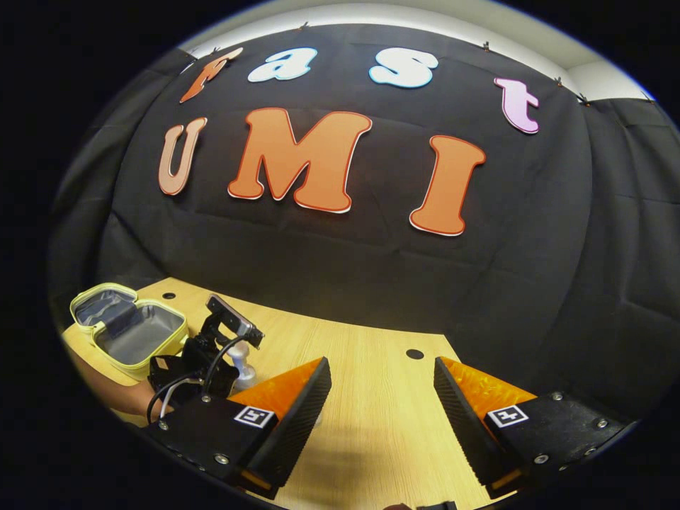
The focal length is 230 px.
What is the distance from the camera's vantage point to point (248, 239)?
0.63 m

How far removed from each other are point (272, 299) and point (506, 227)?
76.3 cm

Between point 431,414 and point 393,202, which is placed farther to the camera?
point 393,202

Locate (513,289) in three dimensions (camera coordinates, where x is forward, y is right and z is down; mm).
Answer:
(580, 567, 128)

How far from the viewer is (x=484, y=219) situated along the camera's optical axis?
1.724ft

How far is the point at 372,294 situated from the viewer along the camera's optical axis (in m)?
0.65

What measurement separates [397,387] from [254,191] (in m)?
0.67

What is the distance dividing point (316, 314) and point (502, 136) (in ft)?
2.78

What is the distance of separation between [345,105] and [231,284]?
0.70 m

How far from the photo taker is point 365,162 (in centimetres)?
51.9

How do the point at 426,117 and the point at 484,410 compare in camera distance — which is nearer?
the point at 484,410

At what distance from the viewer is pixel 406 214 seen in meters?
0.55

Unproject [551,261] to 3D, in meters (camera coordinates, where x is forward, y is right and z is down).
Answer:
(0.521, 0.716, 0.019)

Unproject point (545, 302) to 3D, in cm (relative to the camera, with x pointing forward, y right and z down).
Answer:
(54.7, 73.6, 19.6)

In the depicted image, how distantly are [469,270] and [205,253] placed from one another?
838 mm

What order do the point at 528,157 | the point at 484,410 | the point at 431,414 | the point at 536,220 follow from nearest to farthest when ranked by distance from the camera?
the point at 484,410 → the point at 431,414 → the point at 528,157 → the point at 536,220

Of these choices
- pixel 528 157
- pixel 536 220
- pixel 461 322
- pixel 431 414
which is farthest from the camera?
pixel 461 322

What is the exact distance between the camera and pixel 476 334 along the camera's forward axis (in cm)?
65.7

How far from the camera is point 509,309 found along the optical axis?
606 millimetres

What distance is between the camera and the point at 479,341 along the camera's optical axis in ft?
2.17

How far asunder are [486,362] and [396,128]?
95.5cm

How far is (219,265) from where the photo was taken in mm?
676

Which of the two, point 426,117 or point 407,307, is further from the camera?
point 407,307
